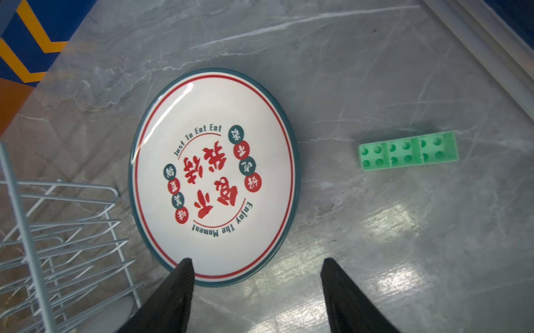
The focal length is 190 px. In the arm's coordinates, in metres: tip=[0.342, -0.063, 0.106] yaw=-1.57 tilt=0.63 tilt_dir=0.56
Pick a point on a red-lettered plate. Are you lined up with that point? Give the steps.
Red-lettered plate: at (215, 175)
Spot straight below the gripper: (285, 232)
Error right in the image ≈ -0.078 m
Error up in the image ≈ 0.042 m
Image right, in the arm's axes = (cos(yaw), sin(yaw)) = (cos(-1.57), sin(-1.57)) = (0.001, -1.000)
Image up, in the arm's axes = (-sin(yaw), cos(yaw)) = (1.000, 0.001)
Move = error right · image right + error up · image up = -0.078 · (0.001, -1.000) + 0.042 · (1.000, 0.001) = (0.042, 0.078) m
New position = tip + move = (0.342, -0.063) + (0.042, 0.078) = (0.384, 0.015) m
Distance to move = √(0.042² + 0.078²) = 0.089 m
Lined up (within 0.02 m)? 0.089 ≥ 0.02, so no
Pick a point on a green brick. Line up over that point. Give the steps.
Green brick: at (409, 149)
Spot straight below the gripper: (285, 232)
Error right in the image ≈ 0.090 m
Error up in the image ≈ 0.061 m
Image right, in the arm's axes = (cos(yaw), sin(yaw)) = (cos(-1.57), sin(-1.57)) = (0.001, -1.000)
Image up, in the arm's axes = (-sin(yaw), cos(yaw)) = (1.000, 0.001)
Move = error right · image right + error up · image up = 0.090 · (0.001, -1.000) + 0.061 · (1.000, 0.001) = (0.061, -0.090) m
New position = tip + move = (0.342, -0.063) + (0.061, -0.090) = (0.403, -0.153) m
Distance to move = √(0.061² + (-0.090)²) = 0.109 m
Lined up before moving (within 0.02 m)? 0.109 ≥ 0.02, so no
